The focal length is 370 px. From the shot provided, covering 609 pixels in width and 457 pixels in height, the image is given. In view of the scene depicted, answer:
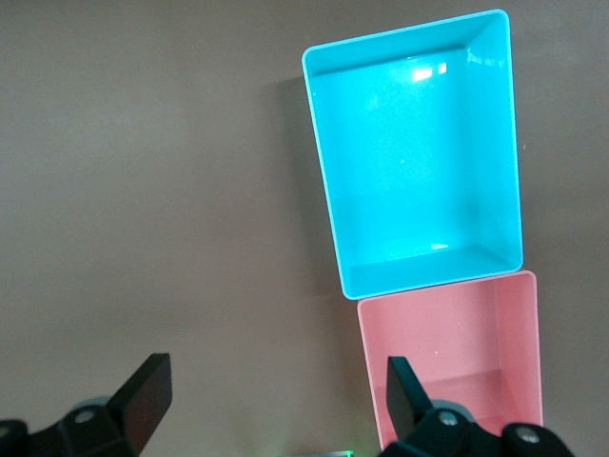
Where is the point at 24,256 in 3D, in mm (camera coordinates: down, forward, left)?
(43, 590, 457)

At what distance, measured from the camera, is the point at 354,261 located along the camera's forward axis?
0.58 meters

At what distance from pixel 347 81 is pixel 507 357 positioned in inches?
19.81

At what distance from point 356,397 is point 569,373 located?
364 millimetres

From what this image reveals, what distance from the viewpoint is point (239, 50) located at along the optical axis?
1.700ft

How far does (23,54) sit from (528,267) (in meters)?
0.82

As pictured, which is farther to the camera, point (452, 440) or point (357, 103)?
point (357, 103)

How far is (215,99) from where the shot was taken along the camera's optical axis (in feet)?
1.75

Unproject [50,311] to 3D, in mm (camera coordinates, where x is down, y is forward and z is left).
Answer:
(137, 610, 428)

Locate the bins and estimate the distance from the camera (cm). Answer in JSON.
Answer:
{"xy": [447, 347], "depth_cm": 61.5}

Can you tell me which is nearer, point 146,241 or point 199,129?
point 199,129

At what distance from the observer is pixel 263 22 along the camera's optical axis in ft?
1.67

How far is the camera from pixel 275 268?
588mm

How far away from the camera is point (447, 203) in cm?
56.0

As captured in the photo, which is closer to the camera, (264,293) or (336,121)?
(336,121)

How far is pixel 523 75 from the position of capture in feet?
1.70

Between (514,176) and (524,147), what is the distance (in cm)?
12.7

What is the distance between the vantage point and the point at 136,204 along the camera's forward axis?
568 millimetres
